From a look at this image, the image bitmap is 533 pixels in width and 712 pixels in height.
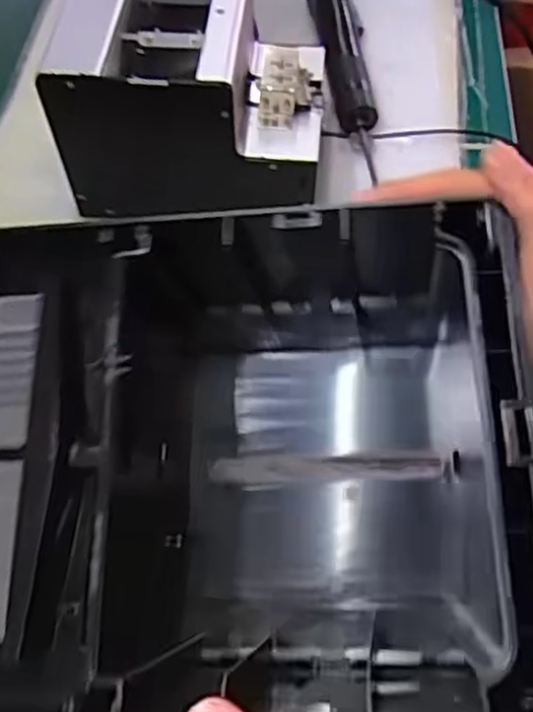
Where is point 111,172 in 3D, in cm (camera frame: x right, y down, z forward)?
(-11.1, -13.2, 51.1)

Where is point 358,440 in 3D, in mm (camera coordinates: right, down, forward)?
(50, 44, 407)

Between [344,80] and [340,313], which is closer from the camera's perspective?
[340,313]

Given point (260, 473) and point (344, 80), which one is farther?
point (344, 80)

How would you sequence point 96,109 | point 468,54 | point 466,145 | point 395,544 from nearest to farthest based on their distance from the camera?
point 395,544 < point 96,109 < point 466,145 < point 468,54

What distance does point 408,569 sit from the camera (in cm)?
38.9

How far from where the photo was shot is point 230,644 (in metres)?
0.389

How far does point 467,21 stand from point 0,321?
557 mm

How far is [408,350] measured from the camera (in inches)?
16.10

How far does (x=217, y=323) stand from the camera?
1.391 ft

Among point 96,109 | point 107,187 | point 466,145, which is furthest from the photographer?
point 466,145

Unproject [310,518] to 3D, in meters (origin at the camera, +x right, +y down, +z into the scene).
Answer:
(0.023, 0.083, 0.398)

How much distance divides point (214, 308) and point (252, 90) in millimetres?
198

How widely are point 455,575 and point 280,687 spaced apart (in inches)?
3.93

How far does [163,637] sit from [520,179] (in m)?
0.278

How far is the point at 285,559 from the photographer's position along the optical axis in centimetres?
39.4

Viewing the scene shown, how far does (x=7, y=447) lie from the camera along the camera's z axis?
31.8 centimetres

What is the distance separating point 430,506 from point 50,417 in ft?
0.658

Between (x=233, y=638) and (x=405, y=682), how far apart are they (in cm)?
8.6

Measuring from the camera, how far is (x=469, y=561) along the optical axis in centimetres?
37.9

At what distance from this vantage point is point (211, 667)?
38.3 centimetres

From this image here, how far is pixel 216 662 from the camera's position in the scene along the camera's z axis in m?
0.385

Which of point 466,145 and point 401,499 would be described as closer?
point 401,499
